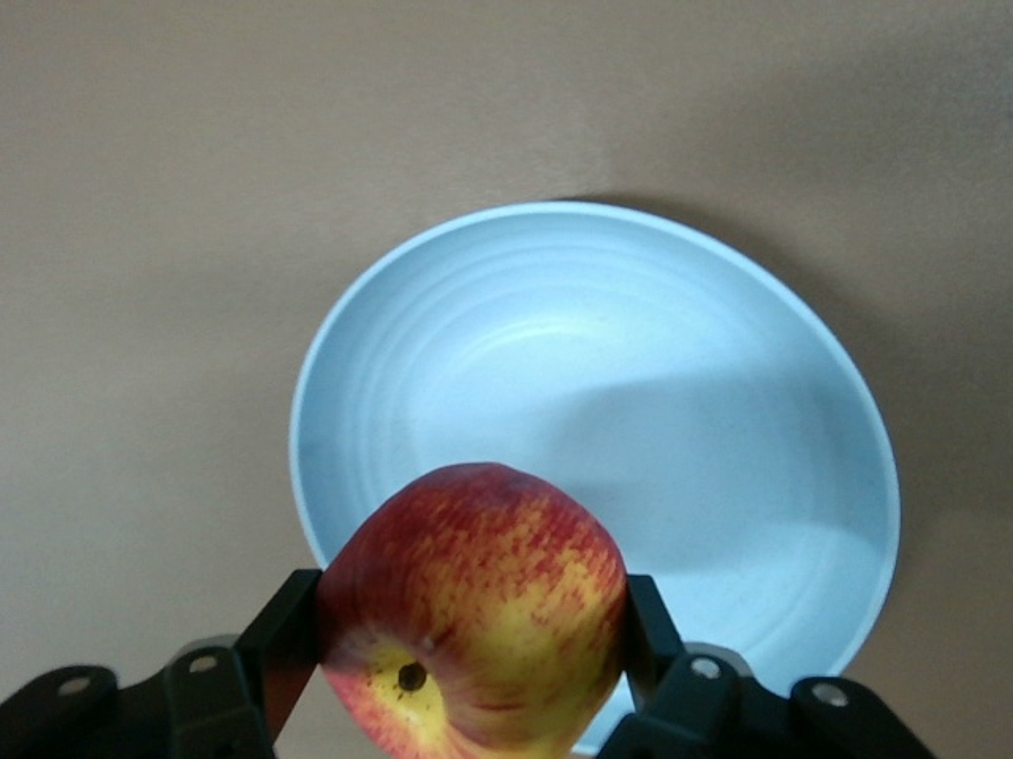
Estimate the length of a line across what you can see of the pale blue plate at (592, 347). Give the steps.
Actual size ≈ 18.4 cm
Edges: (312, 342), (898, 505)
Apparent size = √((898 − 312)² + (505 − 342)²) = 608 px
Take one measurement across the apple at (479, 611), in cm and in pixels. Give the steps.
Actual size ≈ 6.8 cm
Edges: (317, 611), (624, 611)
Apparent size = 624 − 317 = 307 px
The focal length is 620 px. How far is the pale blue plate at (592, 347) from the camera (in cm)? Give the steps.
Distance = focal length × actual size ÷ apparent size = 620 × 18.4 ÷ 608 = 18.8 cm
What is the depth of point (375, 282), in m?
0.197
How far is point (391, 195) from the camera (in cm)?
21.2
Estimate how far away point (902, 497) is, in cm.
19.2
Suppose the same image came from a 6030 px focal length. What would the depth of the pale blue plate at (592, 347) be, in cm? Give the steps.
Distance = focal length × actual size ÷ apparent size = 6030 × 18.4 ÷ 608 = 182.5 cm
